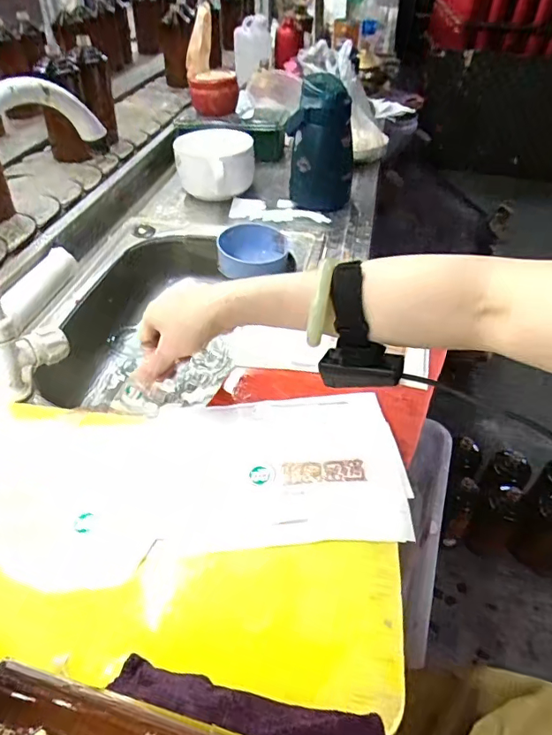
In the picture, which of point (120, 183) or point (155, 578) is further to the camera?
point (120, 183)

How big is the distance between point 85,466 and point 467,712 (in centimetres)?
39.4

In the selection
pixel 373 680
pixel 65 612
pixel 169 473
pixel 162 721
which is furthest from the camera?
pixel 169 473

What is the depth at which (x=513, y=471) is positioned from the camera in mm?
1039

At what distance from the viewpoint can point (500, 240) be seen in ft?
8.18

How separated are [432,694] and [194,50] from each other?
4.028 feet

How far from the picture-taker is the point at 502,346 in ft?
1.15

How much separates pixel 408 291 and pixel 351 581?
0.745 ft

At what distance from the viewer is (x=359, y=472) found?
448 millimetres

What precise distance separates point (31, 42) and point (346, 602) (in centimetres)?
135.5

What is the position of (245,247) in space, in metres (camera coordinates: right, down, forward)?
(-0.049, -0.190, 0.783)

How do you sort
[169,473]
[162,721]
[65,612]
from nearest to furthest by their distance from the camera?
[162,721], [65,612], [169,473]

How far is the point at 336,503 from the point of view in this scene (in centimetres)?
42.6

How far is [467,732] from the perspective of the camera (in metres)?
0.40

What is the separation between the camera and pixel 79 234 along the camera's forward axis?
2.554 feet

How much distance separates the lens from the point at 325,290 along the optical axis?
403mm

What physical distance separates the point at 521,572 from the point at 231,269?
843 mm

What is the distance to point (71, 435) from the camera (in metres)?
0.49

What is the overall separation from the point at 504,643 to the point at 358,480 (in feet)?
2.37

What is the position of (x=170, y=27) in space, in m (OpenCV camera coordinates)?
(-0.293, -0.948, 1.376)

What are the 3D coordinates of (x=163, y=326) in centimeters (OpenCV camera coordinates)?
(-10.8, -4.0, 47.4)

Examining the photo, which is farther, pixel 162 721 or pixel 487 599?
pixel 487 599

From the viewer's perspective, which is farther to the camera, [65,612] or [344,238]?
[344,238]
